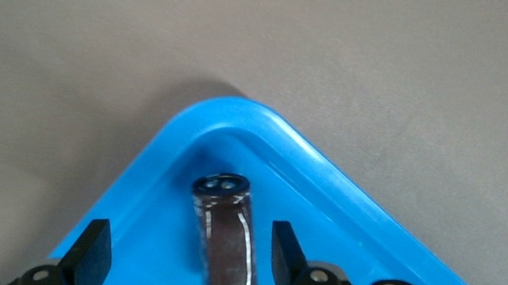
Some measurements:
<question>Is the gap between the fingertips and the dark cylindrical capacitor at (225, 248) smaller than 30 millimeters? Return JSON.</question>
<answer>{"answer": true}</answer>
